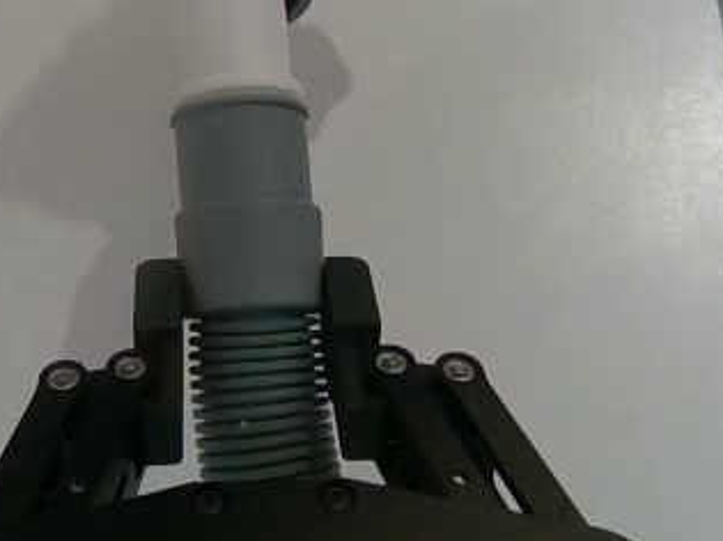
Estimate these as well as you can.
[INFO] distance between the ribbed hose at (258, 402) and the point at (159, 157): 6.1 inches.
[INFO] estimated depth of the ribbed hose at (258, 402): 6.4 inches.
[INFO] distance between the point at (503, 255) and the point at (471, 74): 2.4 inches.
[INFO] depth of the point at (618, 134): 11.9 inches.
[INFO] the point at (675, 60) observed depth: 12.2 inches.
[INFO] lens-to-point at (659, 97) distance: 12.0 inches.
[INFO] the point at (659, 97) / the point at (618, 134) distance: 0.8 inches.
